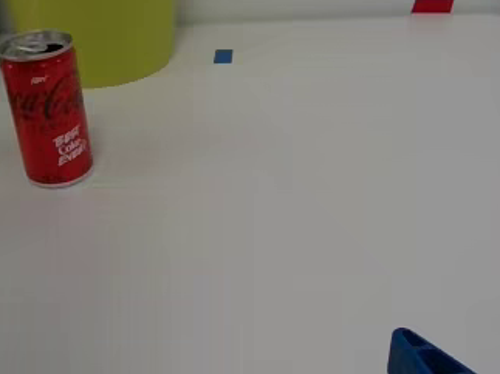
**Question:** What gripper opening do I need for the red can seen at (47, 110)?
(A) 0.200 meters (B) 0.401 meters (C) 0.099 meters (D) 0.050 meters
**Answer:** (D)

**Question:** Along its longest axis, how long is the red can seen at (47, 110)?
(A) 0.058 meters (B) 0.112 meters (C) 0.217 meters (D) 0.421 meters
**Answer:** (B)

